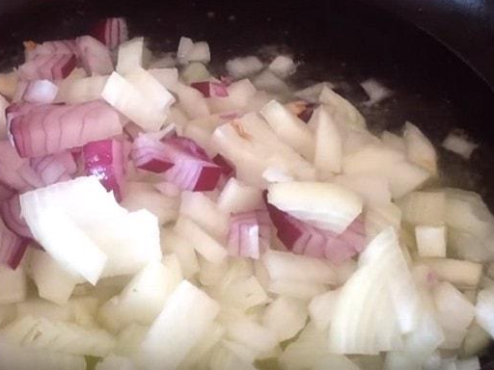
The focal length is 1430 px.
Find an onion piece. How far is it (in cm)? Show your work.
Pixel: (376, 302)
Endpoints: (357, 353), (397, 236)
Apparent size = sqrt((397 - 357)^2 + (353 - 236)^2) = 124 px
Actual size ≈ 3.3 cm
Distance = focal length * actual size / apparent size = 1430 * 3.3 / 124 = 38.1 cm
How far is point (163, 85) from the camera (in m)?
0.444
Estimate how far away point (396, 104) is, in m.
0.459
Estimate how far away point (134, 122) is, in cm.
42.8
